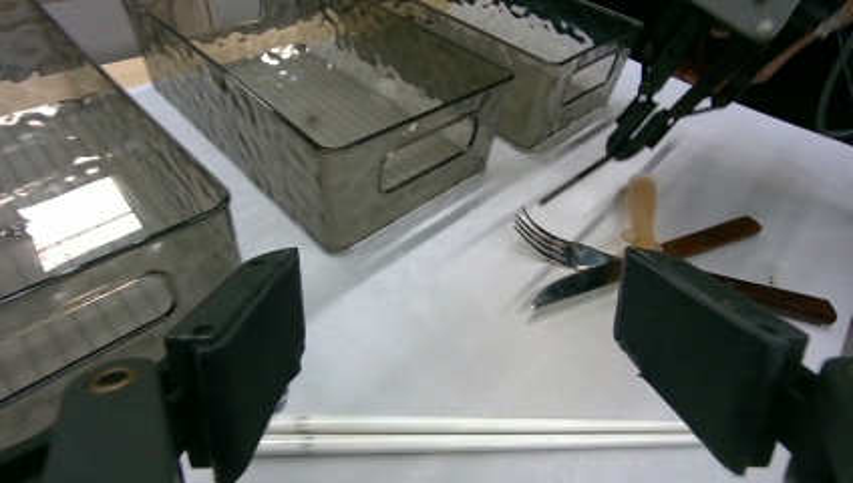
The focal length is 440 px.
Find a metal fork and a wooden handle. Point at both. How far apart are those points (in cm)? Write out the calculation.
Metal fork: pixel (570, 254), depth ≈ 28.3 cm
Wooden handle: pixel (644, 234), depth ≈ 28.4 cm
Difference across the image ≈ 5.1 cm
Depth difference = 28.4 − 28.3 = 0.1 cm
Total distance = √(difference across the image² + depth difference²) = √(5.1² + 0.1²) = 5.1 cm
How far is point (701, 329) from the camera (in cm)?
7.4
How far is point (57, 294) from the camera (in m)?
0.15
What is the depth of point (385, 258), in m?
0.27
